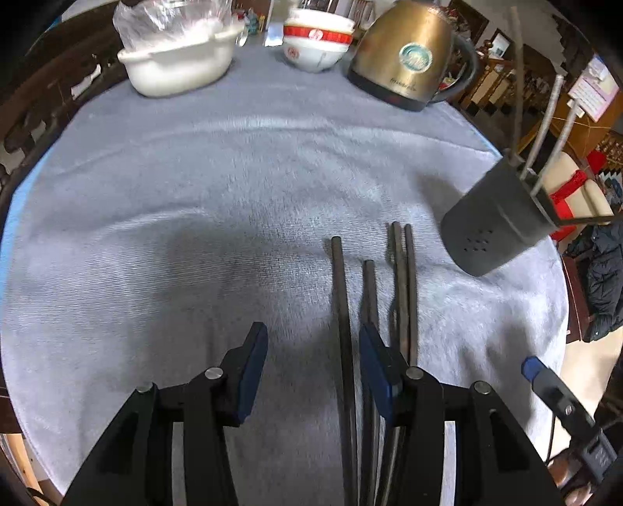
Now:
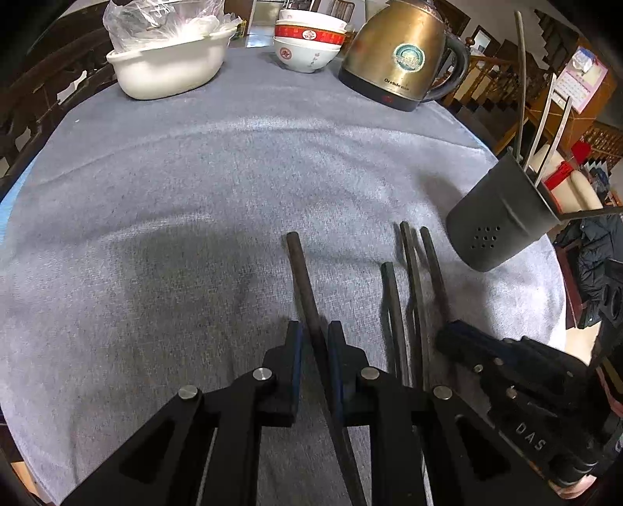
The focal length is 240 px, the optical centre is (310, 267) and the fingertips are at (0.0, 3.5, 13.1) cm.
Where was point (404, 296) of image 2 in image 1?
[385, 295]
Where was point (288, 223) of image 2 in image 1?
[276, 219]
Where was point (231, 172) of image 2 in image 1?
[228, 169]
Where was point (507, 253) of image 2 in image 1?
[504, 258]
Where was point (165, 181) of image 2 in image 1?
[169, 176]
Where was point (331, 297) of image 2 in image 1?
[310, 290]
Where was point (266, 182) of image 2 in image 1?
[260, 179]
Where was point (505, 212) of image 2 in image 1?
[499, 216]
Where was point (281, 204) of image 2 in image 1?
[272, 200]
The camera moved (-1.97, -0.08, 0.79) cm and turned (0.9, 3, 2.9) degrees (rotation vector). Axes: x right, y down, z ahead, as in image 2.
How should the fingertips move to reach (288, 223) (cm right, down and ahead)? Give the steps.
Match in image 1: (276, 219)
Lens distortion: small
With the camera's turn undone = (276, 219) rotated by (-0.9, -3, -2.9) degrees = (261, 225)
Parallax in x = 261 - 288 = -27 px
Pixels from centre = 261 - 310 = -49 px
Depth = (focal length · move right - pixels from centre · move ahead) / parallax = (240 · (-1.97) - (-49) · 0.79) / (-27) = (-472.8 - (-38.71)) / (-27) = -434.09 / (-27) = 16.1 cm
Right of the camera = (x - centre x) · depth / focal length = (288 - 310) · 16.1 / 240 = -1.5 cm
Down from the camera = (y - centre y) · depth / focal length = (223 - 267) · 16.1 / 240 = -3.0 cm
Offset = (right, down, depth) - fingertips = (-1.5, -3.0, 16.1) - (0.0, 3.5, 13.1) = (-1.5, -6.5, 3.0) cm
Is that point where the fingertips would close? no
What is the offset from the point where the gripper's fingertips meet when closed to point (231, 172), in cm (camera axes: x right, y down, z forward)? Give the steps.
Match in image 1: (228, 169)
Lens distortion: significant, but it mostly cancels in the depth
With the camera's turn undone = (228, 169) rotated by (-0.9, -3, -2.9) degrees = (209, 176)
Parallax in x = 209 - 231 = -22 px
Pixels from centre = 209 - 310 = -101 px
Depth = (focal length · move right - pixels from centre · move ahead) / parallax = (240 · (-1.97) - (-101) · 0.79) / (-22) = (-472.8 - (-79.79)) / (-22) = -393.01 / (-22) = 17.9 cm
Right of the camera ≈ -6.6 cm
Down from the camera ≈ -7.9 cm
Offset = (right, down, depth) - fingertips = (-6.6, -7.9, 17.9) - (0.0, 3.5, 13.1) = (-6.6, -11.4, 4.8) cm
Is that point where the fingertips would close? no
